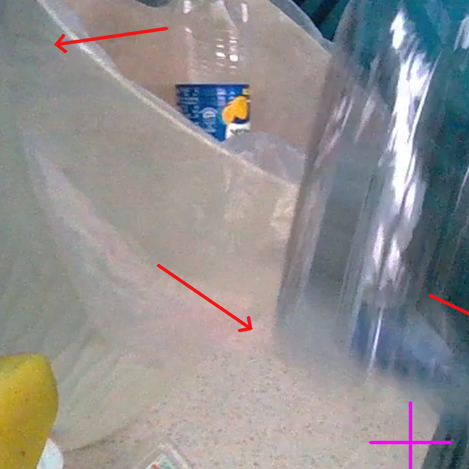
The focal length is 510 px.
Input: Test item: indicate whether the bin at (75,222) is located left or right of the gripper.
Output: left
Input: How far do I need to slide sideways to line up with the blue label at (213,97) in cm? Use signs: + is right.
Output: -6.9
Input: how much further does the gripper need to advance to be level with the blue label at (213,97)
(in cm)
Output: 29.6
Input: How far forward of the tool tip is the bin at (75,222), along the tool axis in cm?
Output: 10.6
